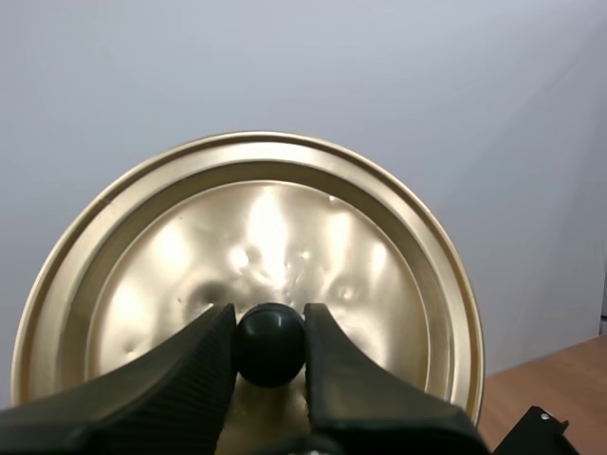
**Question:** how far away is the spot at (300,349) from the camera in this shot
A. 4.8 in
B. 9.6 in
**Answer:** A

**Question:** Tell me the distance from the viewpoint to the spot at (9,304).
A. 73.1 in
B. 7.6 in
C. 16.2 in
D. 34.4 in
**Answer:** C

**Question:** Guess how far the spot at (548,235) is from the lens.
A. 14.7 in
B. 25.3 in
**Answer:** B

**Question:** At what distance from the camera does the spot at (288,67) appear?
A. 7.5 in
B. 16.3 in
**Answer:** B

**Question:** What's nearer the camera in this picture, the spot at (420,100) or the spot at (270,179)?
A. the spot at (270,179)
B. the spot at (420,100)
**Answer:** A

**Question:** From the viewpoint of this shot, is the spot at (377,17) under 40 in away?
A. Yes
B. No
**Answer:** A

